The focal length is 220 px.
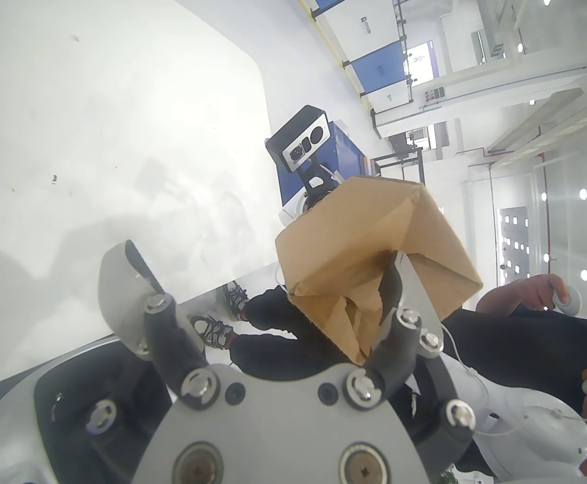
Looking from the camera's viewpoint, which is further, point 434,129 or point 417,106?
point 434,129

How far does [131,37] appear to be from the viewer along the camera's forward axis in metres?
0.333

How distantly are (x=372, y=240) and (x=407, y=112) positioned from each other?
21.274ft

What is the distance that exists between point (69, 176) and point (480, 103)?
6488 millimetres

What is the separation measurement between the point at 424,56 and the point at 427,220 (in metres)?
6.989

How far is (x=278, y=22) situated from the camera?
2207 millimetres

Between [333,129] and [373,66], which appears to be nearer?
[333,129]

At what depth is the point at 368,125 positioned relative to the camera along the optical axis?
5.273 m

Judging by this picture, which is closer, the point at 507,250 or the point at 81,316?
the point at 81,316

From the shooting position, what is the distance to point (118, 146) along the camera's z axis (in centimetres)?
31.5

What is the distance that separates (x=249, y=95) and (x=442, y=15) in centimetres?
675.5

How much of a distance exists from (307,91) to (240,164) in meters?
2.677

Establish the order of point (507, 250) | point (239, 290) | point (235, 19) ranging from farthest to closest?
point (507, 250), point (235, 19), point (239, 290)

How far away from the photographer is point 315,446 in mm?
47

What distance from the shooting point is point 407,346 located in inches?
2.72

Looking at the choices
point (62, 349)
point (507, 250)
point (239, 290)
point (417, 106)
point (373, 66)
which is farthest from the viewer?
point (507, 250)

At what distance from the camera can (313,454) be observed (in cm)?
4.6

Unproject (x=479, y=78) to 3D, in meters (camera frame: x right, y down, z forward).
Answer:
(3.926, -3.297, 4.003)

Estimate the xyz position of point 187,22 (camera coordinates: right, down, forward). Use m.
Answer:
(-0.206, -0.465, 0.429)

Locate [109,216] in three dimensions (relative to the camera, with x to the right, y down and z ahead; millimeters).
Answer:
(-248, -36, 300)

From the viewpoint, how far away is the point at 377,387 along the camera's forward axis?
5.9cm

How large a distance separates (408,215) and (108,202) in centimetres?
36.8

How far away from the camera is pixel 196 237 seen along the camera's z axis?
418 mm
